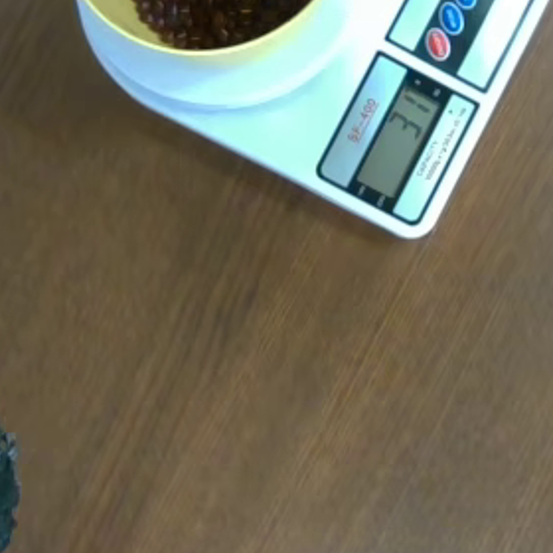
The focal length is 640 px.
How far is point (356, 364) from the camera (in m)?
0.318
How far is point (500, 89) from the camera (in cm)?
31.1
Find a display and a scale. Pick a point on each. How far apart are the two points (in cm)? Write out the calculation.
Display: pixel (407, 125), depth ≈ 30.8 cm
Scale: pixel (354, 111), depth ≈ 30.7 cm
Difference across the image ≈ 2.6 cm
Depth difference = 30.8 − 30.7 = 0.1 cm
Distance = √(difference across the image² + depth difference²) = √(2.6² + 0.1²) = 2.6 cm
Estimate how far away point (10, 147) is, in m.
0.341
